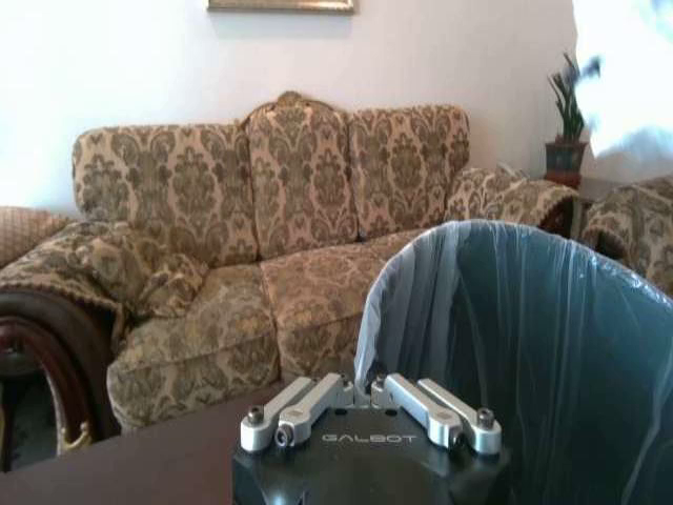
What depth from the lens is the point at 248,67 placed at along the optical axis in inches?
73.68

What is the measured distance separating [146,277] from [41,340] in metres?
0.328

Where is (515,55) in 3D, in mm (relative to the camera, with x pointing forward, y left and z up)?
(2387, -1228, 1037)

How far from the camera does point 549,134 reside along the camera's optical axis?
102.95 inches

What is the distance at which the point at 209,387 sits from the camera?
3.720 ft

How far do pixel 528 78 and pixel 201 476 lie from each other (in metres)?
2.745

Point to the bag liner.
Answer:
(421, 305)

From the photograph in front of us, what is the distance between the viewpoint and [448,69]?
224.9cm

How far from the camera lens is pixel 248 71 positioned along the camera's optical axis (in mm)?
1875

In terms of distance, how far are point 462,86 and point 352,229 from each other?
3.783 ft

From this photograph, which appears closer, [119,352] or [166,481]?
[166,481]

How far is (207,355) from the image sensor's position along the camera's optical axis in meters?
1.122

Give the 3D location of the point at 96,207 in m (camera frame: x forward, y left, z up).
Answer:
(1.488, 1.070, 0.146)

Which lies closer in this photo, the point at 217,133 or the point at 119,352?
the point at 119,352

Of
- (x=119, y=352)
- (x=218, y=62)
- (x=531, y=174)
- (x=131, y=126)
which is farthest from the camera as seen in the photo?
(x=531, y=174)

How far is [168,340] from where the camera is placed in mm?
1125

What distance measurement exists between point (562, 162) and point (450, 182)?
1.013m

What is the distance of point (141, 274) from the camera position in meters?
1.243
